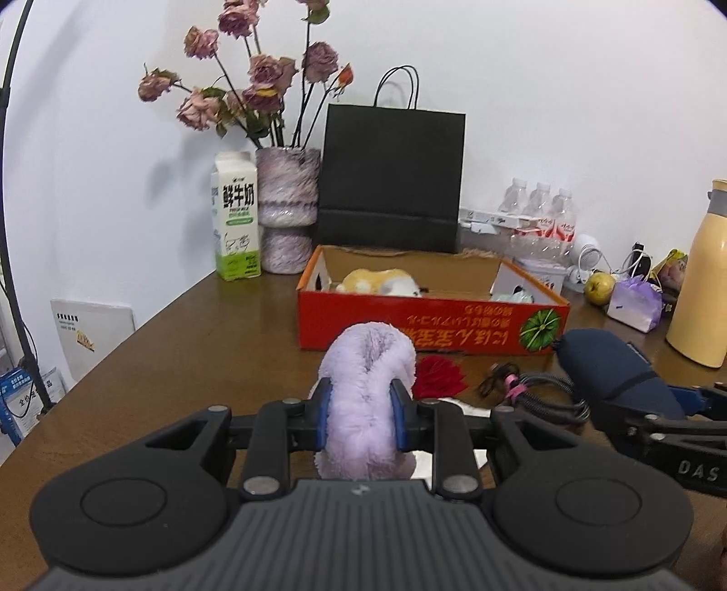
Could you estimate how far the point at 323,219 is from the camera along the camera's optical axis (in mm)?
609

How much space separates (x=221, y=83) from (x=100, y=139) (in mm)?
406

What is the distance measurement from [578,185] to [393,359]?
2.544ft

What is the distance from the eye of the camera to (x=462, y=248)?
2.083 ft

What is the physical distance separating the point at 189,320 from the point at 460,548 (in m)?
0.47

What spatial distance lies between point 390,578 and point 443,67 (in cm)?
79.5

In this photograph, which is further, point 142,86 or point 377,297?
point 142,86

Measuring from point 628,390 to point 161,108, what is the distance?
3.161 ft

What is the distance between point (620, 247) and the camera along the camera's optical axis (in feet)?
2.31

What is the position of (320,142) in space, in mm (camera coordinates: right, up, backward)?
(-87, 341, -665)

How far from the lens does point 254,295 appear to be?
21.08 inches

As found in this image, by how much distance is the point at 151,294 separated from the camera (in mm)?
798

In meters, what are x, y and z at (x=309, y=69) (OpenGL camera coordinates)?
(-0.085, 0.377, -0.451)

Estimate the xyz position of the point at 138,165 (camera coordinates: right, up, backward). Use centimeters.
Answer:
(-56.8, 35.0, -67.5)

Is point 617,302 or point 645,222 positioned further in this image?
point 645,222

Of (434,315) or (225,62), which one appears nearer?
(434,315)

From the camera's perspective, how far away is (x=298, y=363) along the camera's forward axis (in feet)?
1.17

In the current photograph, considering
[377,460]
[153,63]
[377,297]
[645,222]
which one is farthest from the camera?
[645,222]

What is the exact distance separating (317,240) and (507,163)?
17.69 inches

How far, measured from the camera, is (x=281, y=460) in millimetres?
69

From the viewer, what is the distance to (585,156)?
632 millimetres

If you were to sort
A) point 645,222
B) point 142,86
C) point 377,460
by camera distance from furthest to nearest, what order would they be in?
point 645,222 > point 142,86 > point 377,460

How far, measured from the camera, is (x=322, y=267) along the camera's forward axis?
0.55 metres
